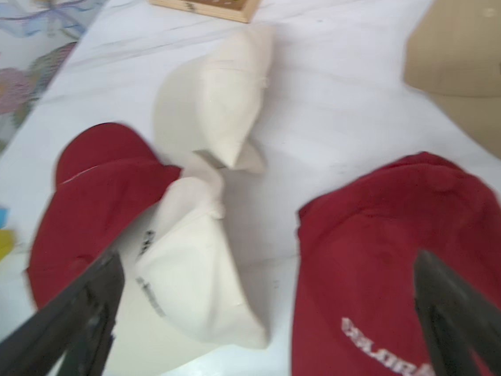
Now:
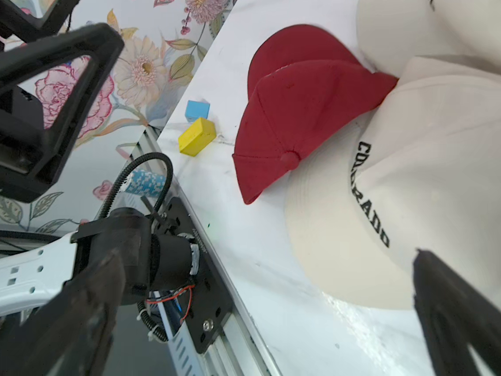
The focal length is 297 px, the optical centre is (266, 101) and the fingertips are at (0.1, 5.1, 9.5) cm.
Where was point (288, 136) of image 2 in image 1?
[79, 242]
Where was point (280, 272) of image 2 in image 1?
out of view
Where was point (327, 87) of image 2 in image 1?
[117, 190]
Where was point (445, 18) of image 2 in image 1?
[200, 129]
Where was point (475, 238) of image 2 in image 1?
[197, 296]
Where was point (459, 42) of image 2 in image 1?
[208, 147]
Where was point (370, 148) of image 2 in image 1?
[153, 236]
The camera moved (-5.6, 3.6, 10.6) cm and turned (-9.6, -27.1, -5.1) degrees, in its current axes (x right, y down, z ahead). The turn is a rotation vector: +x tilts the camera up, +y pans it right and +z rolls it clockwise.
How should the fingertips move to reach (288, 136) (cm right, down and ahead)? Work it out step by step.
Same point in image 1: (79, 242)
Lens distortion: small
Without the rotation = (79, 242) rotated by (9.6, 27.1, 5.1) degrees = (237, 160)
Disparity in x = 237 - 288 = -51 px
Pixels from centre = 237 - 266 = -29 px
Depth = (focal length * move right - pixels from centre * move ahead) / disparity = (297 * (-5.6) - (-29) * 10.6) / (-51) = (-1663.2 - (-307.4)) / (-51) = -1355.8 / (-51) = 26.6 cm
Right of the camera: about 1.9 cm
Down from the camera: about 2.9 cm
Offset = (right, down, depth) - fingertips = (1.9, 2.9, 26.6) - (0.1, 5.1, 9.5) = (1.8, -2.2, 17.1) cm
Between the fingers? no
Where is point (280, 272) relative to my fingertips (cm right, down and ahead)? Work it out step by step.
Same point in image 1: out of view, so can't triangulate
Depth by eye: about 32.9 cm
Right of the camera: about 1.5 cm
Down from the camera: about 17.7 cm
Offset = (right, down, depth) - fingertips = (1.5, 17.7, 32.9) - (0.1, 5.1, 9.5) = (1.4, 12.6, 23.4) cm
Between the fingers? no
